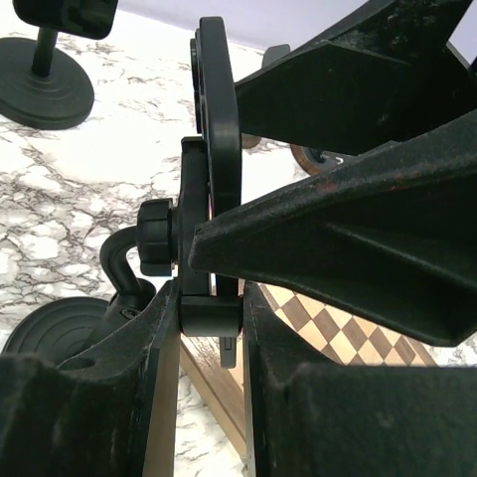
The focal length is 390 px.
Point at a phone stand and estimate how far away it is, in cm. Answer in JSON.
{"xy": [26, 79], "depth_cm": 38.1}
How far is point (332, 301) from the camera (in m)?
0.109
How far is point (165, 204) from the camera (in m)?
0.149
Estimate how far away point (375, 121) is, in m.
0.159
